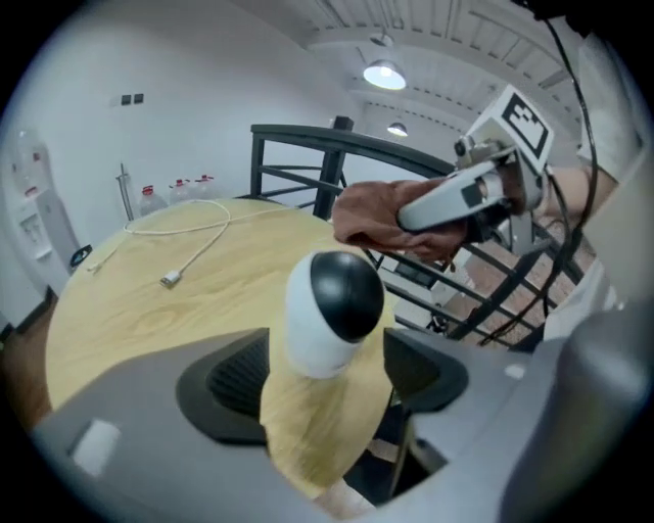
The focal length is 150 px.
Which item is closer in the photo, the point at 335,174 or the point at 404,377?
the point at 404,377

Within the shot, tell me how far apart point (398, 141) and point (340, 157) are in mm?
2594

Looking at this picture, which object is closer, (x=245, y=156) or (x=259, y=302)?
(x=259, y=302)

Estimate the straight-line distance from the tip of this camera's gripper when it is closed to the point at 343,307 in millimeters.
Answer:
43

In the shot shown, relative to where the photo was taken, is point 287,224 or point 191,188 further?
point 191,188

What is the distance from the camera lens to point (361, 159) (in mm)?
2456

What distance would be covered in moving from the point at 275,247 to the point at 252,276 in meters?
0.076

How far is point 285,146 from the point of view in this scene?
1905mm

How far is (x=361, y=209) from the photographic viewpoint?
0.476 ft

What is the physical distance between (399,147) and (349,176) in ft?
8.657

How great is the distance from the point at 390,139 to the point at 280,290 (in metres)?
3.962

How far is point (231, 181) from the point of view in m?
1.667

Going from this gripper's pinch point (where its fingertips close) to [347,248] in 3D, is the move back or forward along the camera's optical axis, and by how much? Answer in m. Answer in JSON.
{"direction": "forward", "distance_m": 0.200}

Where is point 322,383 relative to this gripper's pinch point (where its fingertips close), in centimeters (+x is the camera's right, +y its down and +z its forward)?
(-1.3, 6.0, 0.8)

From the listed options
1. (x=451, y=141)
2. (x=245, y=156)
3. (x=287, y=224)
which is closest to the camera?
(x=287, y=224)

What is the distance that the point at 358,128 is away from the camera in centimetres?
276.4

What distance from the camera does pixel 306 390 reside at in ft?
0.360

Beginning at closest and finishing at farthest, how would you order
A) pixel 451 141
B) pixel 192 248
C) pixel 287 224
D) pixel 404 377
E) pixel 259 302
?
pixel 404 377, pixel 259 302, pixel 192 248, pixel 287 224, pixel 451 141

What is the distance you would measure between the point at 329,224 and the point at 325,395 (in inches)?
13.76

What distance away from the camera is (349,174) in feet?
8.758

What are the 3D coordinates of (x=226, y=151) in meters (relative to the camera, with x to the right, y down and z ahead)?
(-1.174, -1.256, 1.371)

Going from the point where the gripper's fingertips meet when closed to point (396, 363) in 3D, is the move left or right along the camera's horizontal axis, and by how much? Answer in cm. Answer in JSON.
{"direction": "right", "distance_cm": 3.0}

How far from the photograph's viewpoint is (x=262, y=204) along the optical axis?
0.401 meters

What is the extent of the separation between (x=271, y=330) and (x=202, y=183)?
2.031 meters

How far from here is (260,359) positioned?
0.230ft

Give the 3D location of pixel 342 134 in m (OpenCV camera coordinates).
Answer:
(0.052, -0.429, 0.437)

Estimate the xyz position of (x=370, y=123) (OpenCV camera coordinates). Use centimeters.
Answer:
(96.2, -307.1, 270.0)
